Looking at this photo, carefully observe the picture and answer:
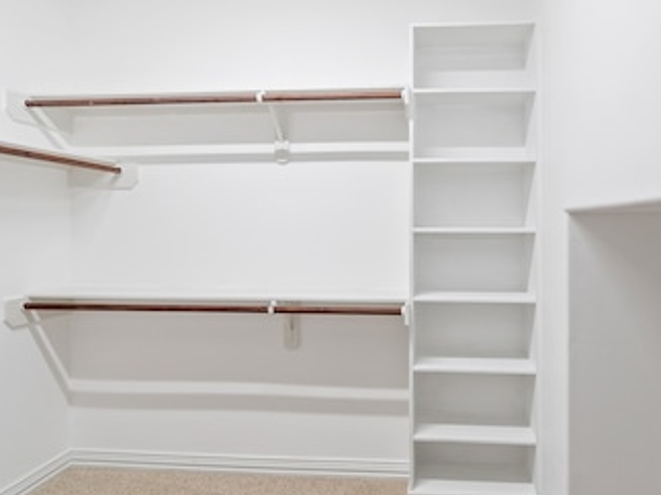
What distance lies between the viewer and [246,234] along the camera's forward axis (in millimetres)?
2363

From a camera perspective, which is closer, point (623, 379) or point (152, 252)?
point (623, 379)

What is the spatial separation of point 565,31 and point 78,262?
7.84 ft

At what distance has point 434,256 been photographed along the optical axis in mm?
2135

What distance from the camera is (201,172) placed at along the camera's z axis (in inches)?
94.8

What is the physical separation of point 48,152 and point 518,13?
2.10 m

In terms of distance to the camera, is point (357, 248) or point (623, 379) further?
point (357, 248)

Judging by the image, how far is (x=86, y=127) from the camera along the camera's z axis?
2.52 m

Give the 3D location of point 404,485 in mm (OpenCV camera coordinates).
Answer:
(356, 1063, 2104)

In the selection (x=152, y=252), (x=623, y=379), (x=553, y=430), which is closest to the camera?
(x=623, y=379)

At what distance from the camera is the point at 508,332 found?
2.05 metres

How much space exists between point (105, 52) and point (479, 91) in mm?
1845

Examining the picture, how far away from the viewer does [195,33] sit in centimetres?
243

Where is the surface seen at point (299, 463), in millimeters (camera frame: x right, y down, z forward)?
(-108, 1007, 2284)

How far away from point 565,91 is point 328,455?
187 cm

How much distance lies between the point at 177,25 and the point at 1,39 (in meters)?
0.70

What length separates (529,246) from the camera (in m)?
1.99

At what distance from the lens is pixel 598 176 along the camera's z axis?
3.82 ft

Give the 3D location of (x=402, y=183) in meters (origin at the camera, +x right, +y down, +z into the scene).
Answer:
(0.36, -0.30, 2.18)

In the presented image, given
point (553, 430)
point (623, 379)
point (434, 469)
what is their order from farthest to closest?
point (434, 469) > point (553, 430) > point (623, 379)

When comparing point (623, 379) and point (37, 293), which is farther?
point (37, 293)

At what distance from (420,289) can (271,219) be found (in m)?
0.78

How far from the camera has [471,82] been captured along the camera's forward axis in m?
2.09
